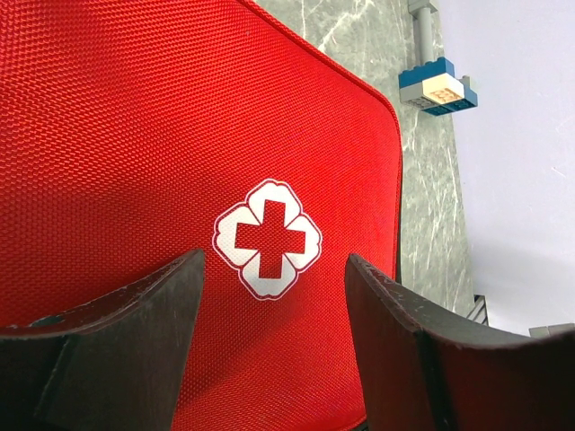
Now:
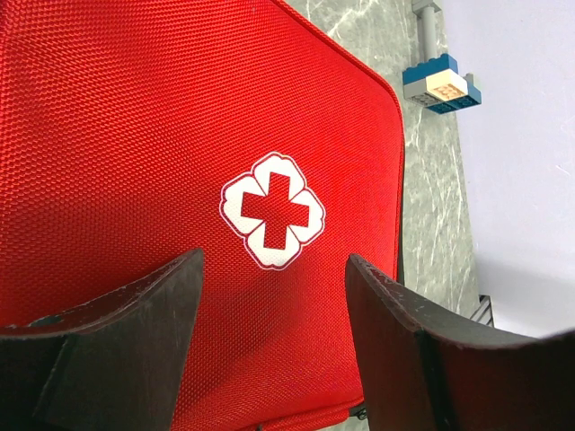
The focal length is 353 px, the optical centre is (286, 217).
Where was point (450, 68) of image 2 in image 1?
[447, 72]
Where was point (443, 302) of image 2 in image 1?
[439, 304]
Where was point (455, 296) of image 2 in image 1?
[450, 299]
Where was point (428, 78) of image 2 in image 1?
[424, 82]
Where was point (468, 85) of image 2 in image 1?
[465, 88]
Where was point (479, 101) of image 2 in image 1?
[475, 104]
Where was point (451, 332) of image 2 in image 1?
on the gripper
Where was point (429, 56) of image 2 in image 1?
[425, 58]
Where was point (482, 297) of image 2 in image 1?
[476, 297]
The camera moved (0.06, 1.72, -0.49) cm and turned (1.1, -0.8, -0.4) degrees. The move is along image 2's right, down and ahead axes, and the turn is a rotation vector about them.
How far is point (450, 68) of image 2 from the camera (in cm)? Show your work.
Match in image 1: (447, 72)
Lens distortion: small
Corrected for the turn = (447, 72) rotated by (-1.1, 0.8, 0.4) degrees = (453, 80)
Disparity in y = 80 - 68 = 12 px
Pixels from centre = 80 - 217 = -137 px
Depth = (focal length × move down - pixels from centre × move ahead) / disparity = (353 × 1.72 - (-137) × (-0.49)) / 12 = (607.16 - 67.13) / 12 = 540.03 / 12 = 45.0 cm
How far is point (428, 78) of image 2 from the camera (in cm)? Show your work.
Match in image 1: (424, 82)
Lens distortion: small
Corrected for the turn = (424, 82) rotated by (-1.1, 0.8, 0.4) degrees = (430, 90)
Disparity in y = 90 - 78 = 12 px
Pixels from centre = 90 - 217 = -127 px
Depth = (focal length × move down - pixels from centre × move ahead) / disparity = (353 × 1.72 - (-127) × (-0.49)) / 12 = (607.16 - 62.23) / 12 = 544.93 / 12 = 45.4 cm
